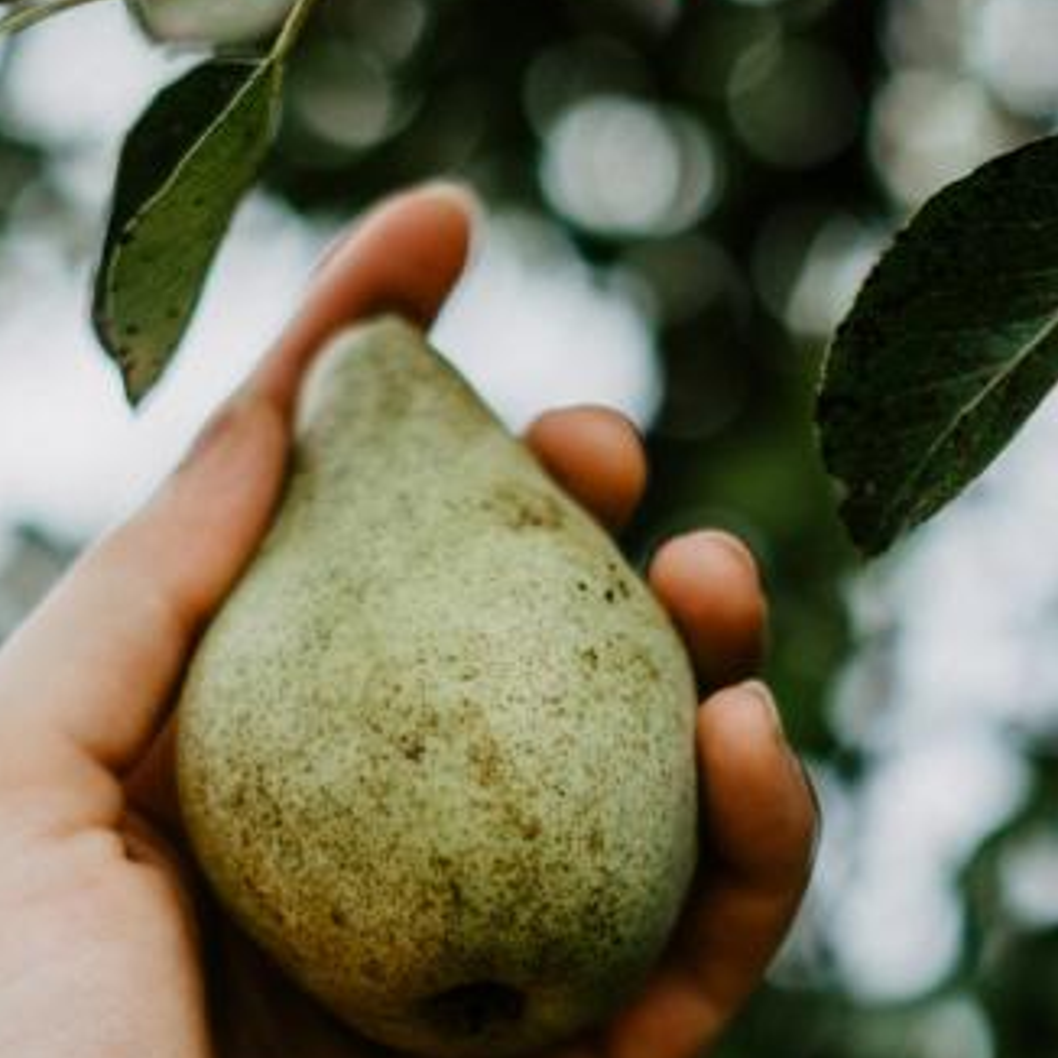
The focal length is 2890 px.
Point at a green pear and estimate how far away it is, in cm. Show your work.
Location: (436, 725)
Endpoints: (371, 322), (494, 1049)
Apparent size = √((494 − 371)² + (1049 − 322)²) = 737 px
True size ≈ 10.0 cm
Distance = focal length × true size / apparent size = 2890 × 10.0 / 737 = 39.2 cm
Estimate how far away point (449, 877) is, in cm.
37.6
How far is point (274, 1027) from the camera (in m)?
0.48
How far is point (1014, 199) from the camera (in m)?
0.34
